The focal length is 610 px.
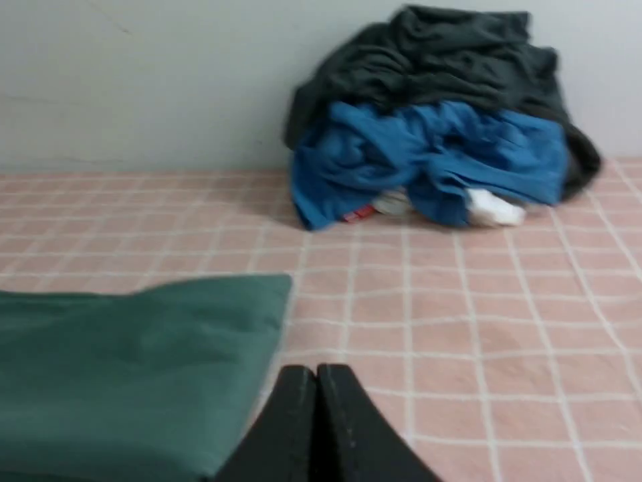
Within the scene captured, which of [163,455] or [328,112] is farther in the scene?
[328,112]

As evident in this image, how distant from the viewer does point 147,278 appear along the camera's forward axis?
0.557 metres

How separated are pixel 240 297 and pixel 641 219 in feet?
1.345

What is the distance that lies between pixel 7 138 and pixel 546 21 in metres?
0.701

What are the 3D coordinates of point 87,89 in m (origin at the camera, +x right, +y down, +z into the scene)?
(-0.302, -0.196, 0.779)

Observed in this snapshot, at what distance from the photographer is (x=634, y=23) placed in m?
0.666

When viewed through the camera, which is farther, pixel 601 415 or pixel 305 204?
pixel 305 204

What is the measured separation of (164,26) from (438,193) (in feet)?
1.286

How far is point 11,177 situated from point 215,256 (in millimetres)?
410

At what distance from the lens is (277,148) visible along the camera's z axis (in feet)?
2.587

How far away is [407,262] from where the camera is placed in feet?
1.822

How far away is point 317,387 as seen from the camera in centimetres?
10.3

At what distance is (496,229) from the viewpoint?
1.975 feet

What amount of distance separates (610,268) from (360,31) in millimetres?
361

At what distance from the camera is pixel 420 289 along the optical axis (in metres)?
0.515

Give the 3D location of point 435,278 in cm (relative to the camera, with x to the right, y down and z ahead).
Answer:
(9.9, 3.3, 52.7)

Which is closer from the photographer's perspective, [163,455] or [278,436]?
[278,436]

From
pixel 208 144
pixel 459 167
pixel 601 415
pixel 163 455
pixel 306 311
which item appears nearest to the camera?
pixel 163 455

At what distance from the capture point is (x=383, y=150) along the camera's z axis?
1.912 ft

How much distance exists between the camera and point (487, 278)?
52.6 cm

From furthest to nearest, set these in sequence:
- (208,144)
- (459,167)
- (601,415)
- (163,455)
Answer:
(208,144) > (459,167) > (601,415) > (163,455)

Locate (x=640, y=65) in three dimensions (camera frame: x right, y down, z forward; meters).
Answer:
(0.350, -0.193, 0.688)

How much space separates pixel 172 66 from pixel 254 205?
0.217 metres
